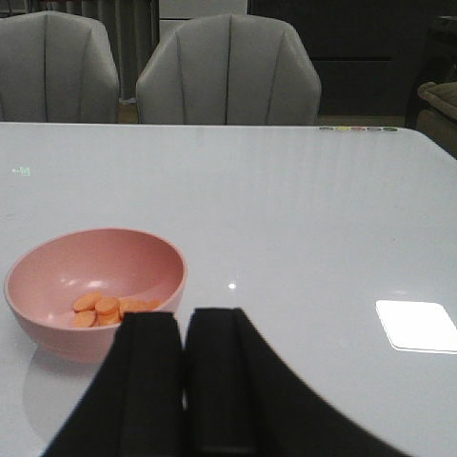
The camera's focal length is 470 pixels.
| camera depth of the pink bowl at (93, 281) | 0.419 metres |
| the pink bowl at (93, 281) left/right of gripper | left |
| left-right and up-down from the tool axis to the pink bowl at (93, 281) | left 0.076 metres and down 0.130 metres |
